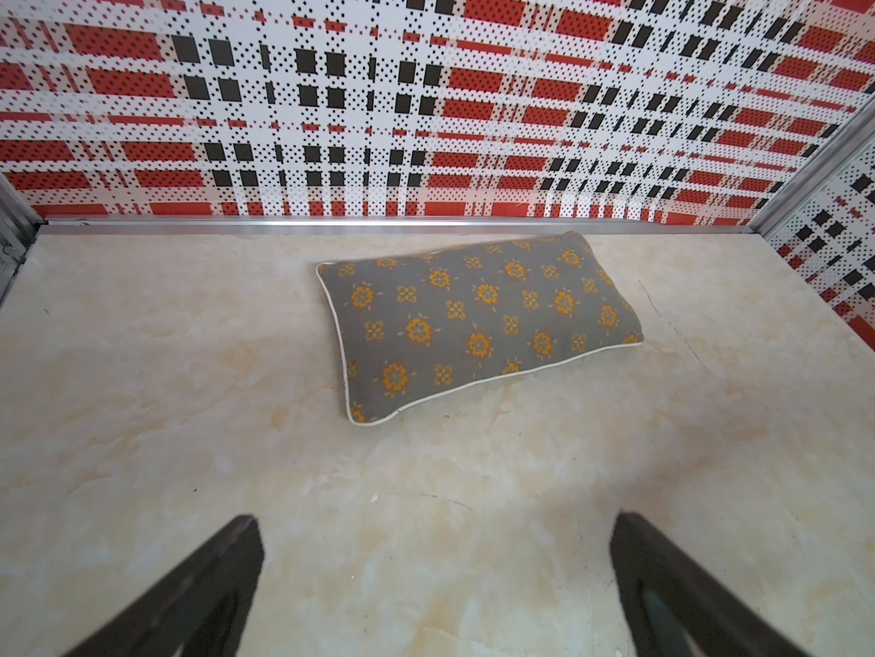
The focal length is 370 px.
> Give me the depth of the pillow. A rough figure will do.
15 in.
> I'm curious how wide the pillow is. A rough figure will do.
6 in.
